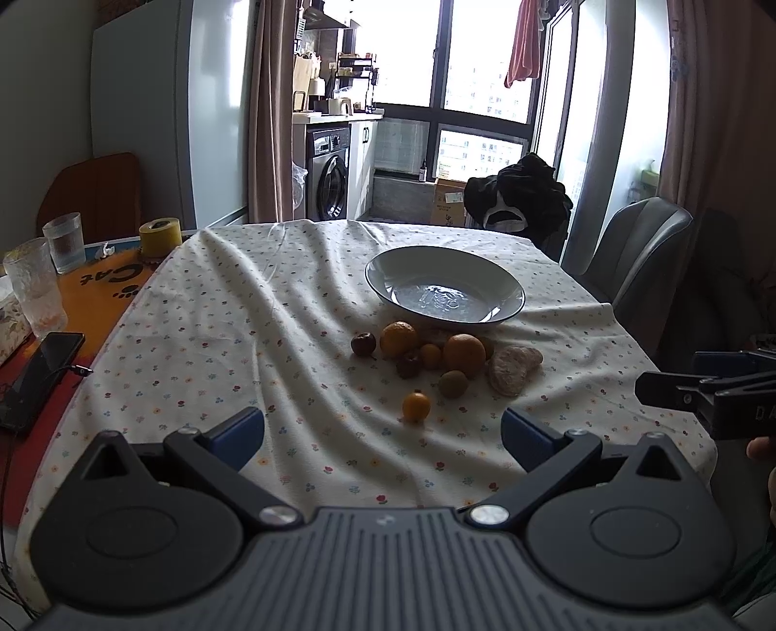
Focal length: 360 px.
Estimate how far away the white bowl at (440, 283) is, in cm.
46.2
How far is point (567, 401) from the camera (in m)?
0.337
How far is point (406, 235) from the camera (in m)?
0.686
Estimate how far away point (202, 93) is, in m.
0.845
